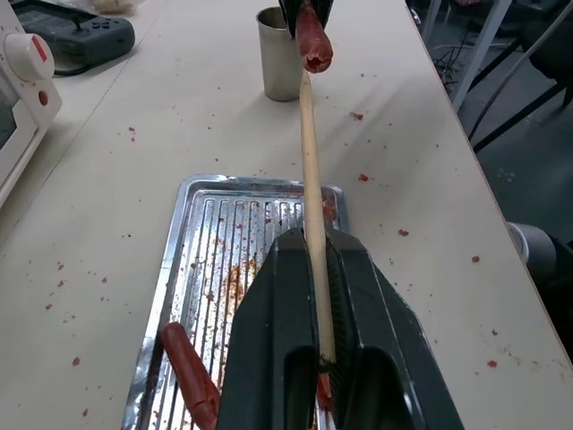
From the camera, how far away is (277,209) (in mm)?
287

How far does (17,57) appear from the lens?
0.890 feet

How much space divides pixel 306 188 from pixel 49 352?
0.698ft

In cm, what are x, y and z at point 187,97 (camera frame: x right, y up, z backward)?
(-11.4, 14.1, -41.0)

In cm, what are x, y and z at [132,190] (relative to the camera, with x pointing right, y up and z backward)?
(-13.5, 2.4, -31.0)

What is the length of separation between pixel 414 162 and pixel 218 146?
0.627 ft

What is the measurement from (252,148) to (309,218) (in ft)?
0.865

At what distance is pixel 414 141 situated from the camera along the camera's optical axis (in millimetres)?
350

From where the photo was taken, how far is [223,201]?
0.291m

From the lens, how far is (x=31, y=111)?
295 mm

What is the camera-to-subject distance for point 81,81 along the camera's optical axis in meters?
0.432

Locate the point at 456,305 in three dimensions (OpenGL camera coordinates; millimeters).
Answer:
(116, -60, -235)

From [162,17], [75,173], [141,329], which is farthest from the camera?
[162,17]

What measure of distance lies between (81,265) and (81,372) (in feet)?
0.265

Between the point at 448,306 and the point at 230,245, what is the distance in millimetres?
159

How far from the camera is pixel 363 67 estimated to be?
45.2cm

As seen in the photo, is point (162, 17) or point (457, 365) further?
point (162, 17)

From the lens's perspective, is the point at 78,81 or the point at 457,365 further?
the point at 78,81

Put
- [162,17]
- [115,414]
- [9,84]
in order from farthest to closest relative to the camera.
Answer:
[162,17] → [9,84] → [115,414]

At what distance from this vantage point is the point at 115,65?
0.461m

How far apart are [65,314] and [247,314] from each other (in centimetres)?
22.3

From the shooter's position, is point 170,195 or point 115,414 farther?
point 170,195

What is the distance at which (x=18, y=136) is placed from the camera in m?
0.276
